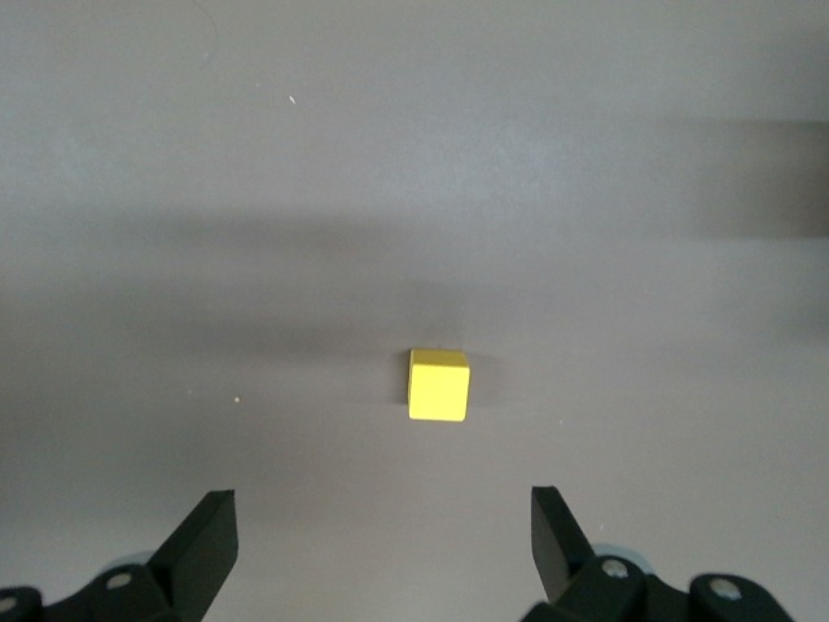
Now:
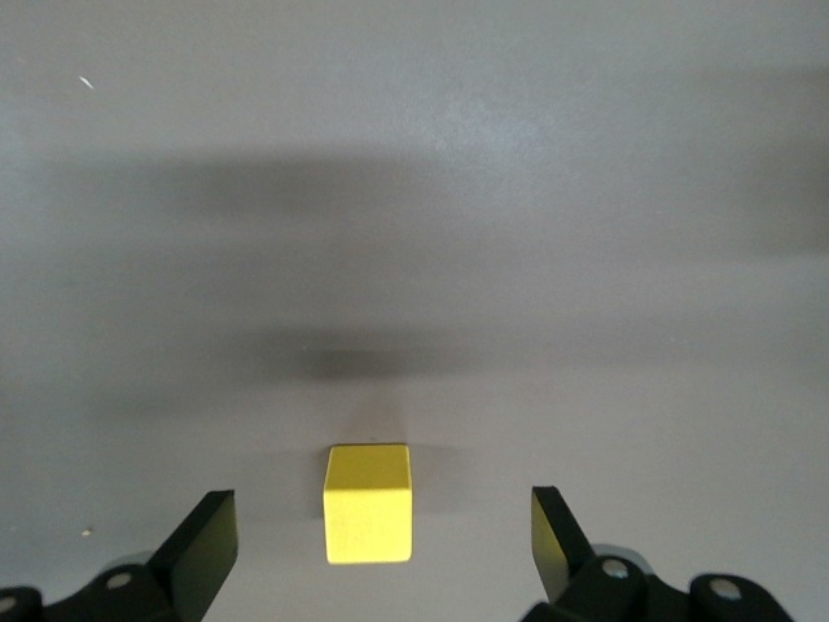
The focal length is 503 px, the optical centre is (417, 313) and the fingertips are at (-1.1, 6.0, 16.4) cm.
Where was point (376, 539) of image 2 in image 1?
[442, 403]
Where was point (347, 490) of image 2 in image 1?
[428, 365]
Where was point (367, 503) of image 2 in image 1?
[439, 375]
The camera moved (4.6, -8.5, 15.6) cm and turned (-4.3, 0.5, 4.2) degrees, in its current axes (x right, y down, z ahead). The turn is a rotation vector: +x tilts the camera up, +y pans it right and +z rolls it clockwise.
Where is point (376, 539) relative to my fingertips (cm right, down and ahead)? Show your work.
Same point in image 1: (442, 403)
Lens distortion: small
Without the rotation = (442, 403) rotated by (4.3, -0.5, -4.2) degrees = (442, 363)
Disparity in y = 363 − 539 = -176 px
Pixels from centre = 363 − 313 = 50 px
Depth = (focal length × move down − pixels from centre × move ahead) / disparity = (503 × (-8.5) − 50 × 15.6) / (-176) = (-4275.5 − 780) / (-176) = -5055.5 / (-176) = 28.7 cm
Right of the camera ≈ -2.4 cm
Down from the camera ≈ 13.1 cm
From the fingertips = (right, down, depth) − fingertips = (-2.4, 13.1, 28.7) − (-1.1, 6.0, 16.4) = (-1.3, 7.1, 12.3) cm
Would the fingertips close on that exact spot? no
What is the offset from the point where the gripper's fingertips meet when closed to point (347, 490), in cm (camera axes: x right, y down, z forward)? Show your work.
Same point in image 1: (428, 365)
Lens distortion: small
Without the rotation = (428, 365) rotated by (4.3, -0.5, -4.2) degrees = (426, 326)
Disparity in y = 326 − 490 = -164 px
Pixels from centre = 326 − 313 = 13 px
Depth = (focal length × move down − pixels from centre × move ahead) / disparity = (503 × (-8.5) − 13 × 15.6) / (-164) = (-4275.5 − 202.8) / (-164) = -4478.3 / (-164) = 27.3 cm
Right of the camera = (x − centre x) × depth / focal length = (347 − 417) × 27.3 / 503 = -3.8 cm
Down from the camera = (y − centre y) × depth / focal length = (490 − 313) × 27.3 / 503 = 9.6 cm
From the fingertips = (right, down, depth) − fingertips = (-3.8, 9.6, 27.3) − (-1.1, 6.0, 16.4) = (-2.7, 3.6, 10.9) cm
Would the fingertips close on that exact spot? no
